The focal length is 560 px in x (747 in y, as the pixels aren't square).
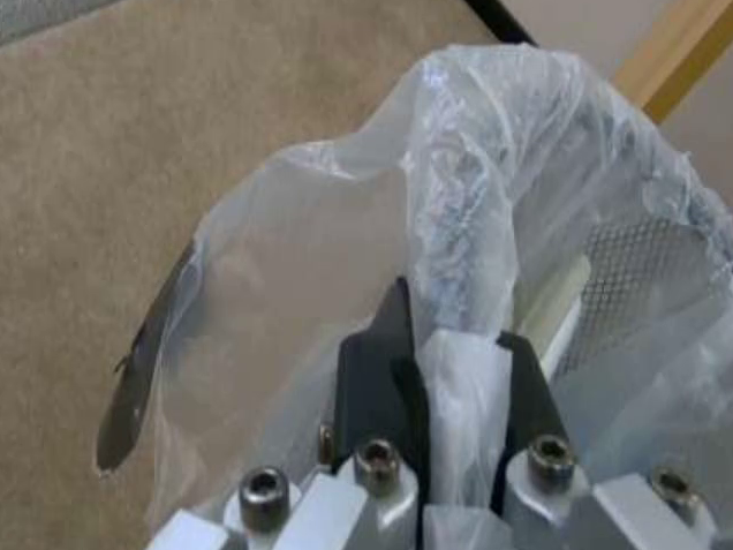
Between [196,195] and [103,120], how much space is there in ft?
0.36

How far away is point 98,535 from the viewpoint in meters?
0.41

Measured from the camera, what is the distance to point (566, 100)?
0.16m

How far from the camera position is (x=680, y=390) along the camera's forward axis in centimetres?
20.3

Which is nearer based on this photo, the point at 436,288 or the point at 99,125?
the point at 436,288

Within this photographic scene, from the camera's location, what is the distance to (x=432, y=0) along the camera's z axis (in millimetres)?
1137

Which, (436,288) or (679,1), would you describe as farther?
(679,1)

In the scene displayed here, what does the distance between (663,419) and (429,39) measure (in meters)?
0.92

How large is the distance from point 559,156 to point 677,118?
1.13 meters

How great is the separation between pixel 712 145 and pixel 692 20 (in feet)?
1.99

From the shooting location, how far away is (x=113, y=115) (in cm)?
60.2

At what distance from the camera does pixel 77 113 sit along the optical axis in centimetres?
58.1

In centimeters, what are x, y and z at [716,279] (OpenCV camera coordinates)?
(12.2, 0.1, 19.2)

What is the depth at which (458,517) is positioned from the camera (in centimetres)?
9.3

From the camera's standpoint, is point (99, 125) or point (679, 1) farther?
point (679, 1)

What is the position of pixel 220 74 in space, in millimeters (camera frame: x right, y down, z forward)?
(-182, -187, 716)

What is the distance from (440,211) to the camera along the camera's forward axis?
0.12 m
